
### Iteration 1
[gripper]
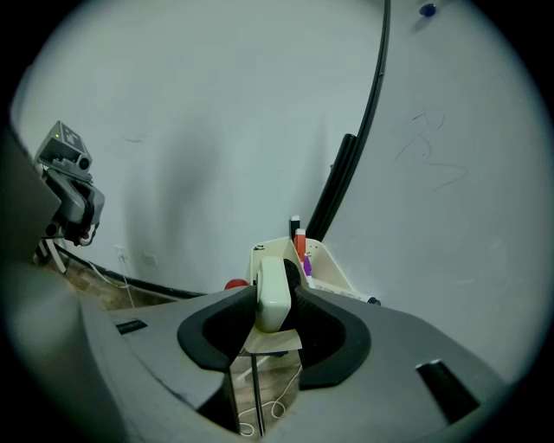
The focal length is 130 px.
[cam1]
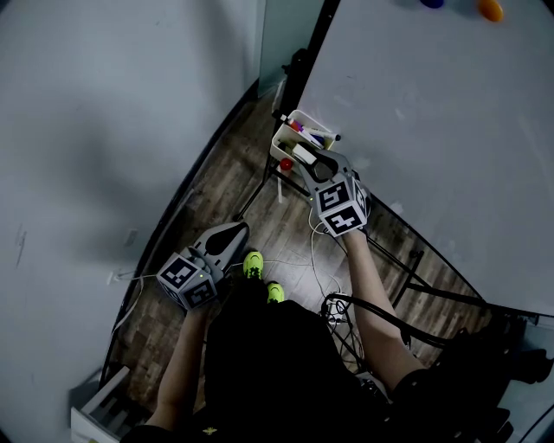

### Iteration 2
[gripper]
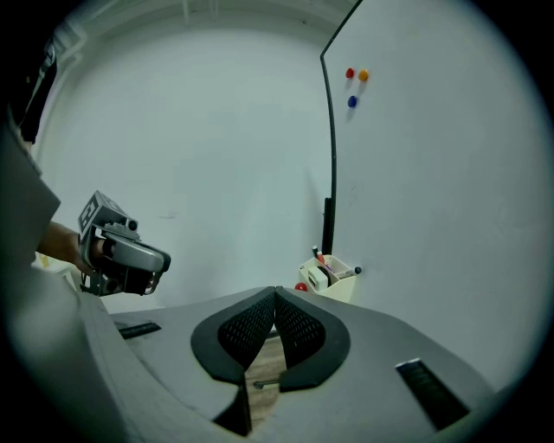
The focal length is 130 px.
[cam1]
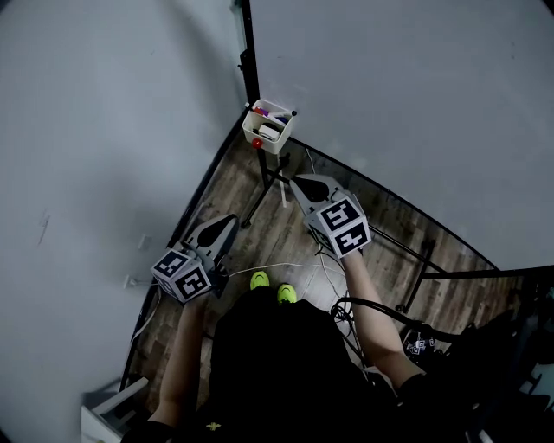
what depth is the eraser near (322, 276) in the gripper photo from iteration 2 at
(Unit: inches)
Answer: 9.6 in
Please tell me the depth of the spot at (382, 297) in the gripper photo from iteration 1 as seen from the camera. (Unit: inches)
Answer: 3.3 in
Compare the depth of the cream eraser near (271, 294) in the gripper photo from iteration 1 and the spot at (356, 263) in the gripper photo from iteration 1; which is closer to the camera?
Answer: The cream eraser near (271, 294) in the gripper photo from iteration 1
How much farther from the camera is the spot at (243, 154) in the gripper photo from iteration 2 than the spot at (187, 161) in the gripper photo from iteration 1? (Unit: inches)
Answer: 8.5 in
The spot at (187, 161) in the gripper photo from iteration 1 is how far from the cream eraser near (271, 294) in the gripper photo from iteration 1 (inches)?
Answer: 24.7 in
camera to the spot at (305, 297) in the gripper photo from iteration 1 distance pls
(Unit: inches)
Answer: 3.2 in
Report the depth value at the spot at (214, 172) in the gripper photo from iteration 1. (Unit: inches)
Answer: 20.7 in
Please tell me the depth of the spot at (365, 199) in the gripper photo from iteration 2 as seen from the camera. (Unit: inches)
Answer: 9.4 in
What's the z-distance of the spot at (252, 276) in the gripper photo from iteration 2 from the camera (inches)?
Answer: 31.6 in
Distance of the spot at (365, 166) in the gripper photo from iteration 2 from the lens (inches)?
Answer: 9.0 in
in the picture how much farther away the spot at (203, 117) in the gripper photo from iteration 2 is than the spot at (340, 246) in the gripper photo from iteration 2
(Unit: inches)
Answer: 10.8 in
